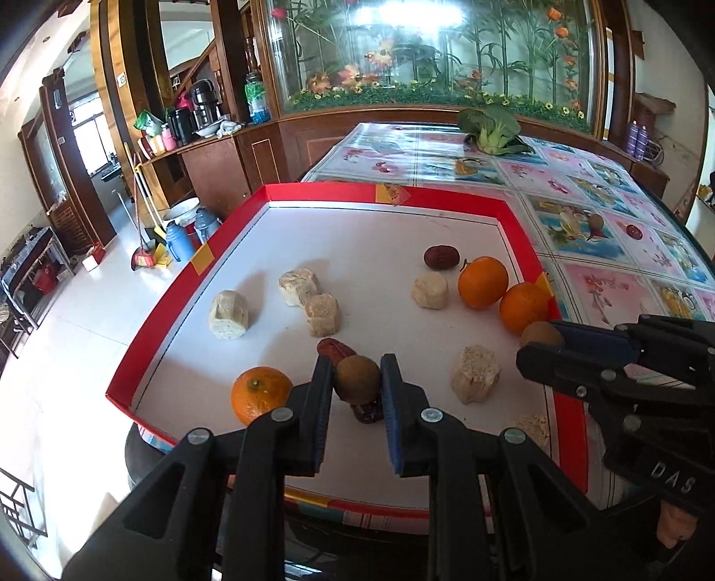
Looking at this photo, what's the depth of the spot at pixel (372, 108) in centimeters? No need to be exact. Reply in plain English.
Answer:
I'd estimate 105 cm.
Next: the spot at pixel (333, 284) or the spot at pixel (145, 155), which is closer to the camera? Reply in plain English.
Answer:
The closer one is the spot at pixel (333, 284).
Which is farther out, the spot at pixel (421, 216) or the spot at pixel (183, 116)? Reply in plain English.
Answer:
That would be the spot at pixel (183, 116).
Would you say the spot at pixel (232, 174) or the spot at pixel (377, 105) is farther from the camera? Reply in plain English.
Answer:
The spot at pixel (232, 174) is the farther one.
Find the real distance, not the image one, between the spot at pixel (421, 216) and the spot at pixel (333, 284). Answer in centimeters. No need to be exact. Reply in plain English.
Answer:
Straight line: 12 cm.
